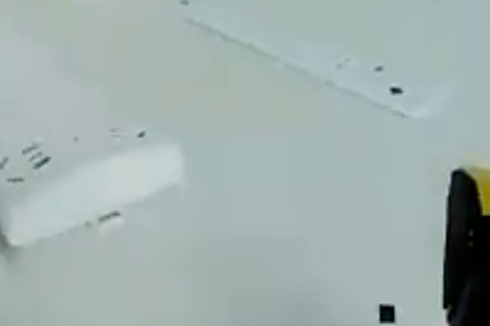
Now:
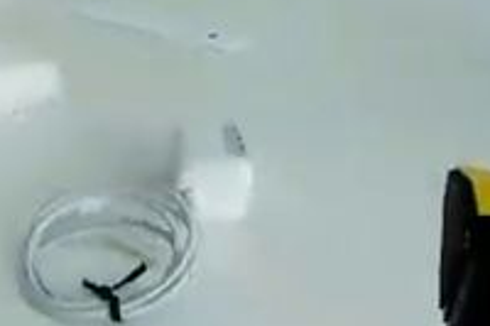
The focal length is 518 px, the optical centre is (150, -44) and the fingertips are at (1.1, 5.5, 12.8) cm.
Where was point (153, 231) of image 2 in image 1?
out of view
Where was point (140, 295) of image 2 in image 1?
out of view
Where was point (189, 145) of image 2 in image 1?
out of view
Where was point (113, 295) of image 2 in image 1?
out of view
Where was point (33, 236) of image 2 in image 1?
out of view
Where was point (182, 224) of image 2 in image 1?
out of view
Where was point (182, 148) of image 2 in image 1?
out of view
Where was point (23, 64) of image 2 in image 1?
[123, 148]
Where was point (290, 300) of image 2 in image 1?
out of view
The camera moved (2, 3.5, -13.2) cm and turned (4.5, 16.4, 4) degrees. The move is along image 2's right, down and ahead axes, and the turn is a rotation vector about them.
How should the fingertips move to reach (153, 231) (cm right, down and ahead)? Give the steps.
Same point in image 1: out of view, so can't triangulate
Depth ≈ 20.3 cm
Right of the camera ≈ 0.1 cm
Down from the camera ≈ 12.0 cm
Offset = (right, down, depth) - fingertips = (0.1, 12.0, 20.3) - (1.1, 5.5, 12.8) = (-1.0, 6.5, 7.5) cm
If I closed now, would that point be between the fingertips? no
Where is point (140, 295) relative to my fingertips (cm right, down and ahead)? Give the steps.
Same point in image 1: out of view, so can't triangulate
Depth ≈ 16.4 cm
Right of the camera ≈ -0.4 cm
Down from the camera ≈ 12.7 cm
Offset = (right, down, depth) - fingertips = (-0.4, 12.7, 16.4) - (1.1, 5.5, 12.8) = (-1.5, 7.2, 3.6) cm
If I closed now, would that point be between the fingertips? no
